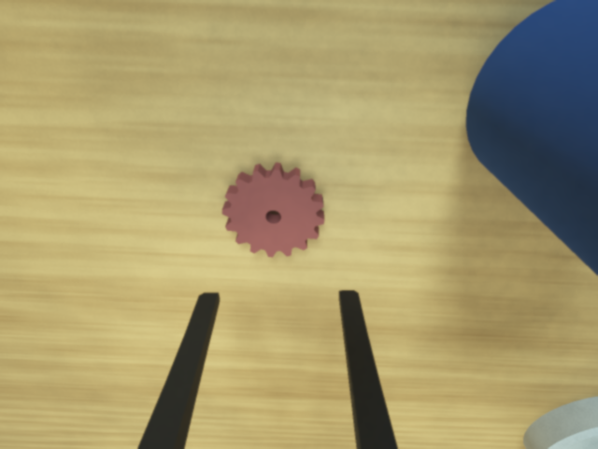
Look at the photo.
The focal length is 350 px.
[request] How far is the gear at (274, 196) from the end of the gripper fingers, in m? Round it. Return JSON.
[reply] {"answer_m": 0.04}
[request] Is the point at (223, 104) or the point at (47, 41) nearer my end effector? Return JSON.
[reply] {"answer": "point at (223, 104)"}
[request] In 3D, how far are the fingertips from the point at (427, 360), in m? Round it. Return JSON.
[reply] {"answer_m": 0.13}
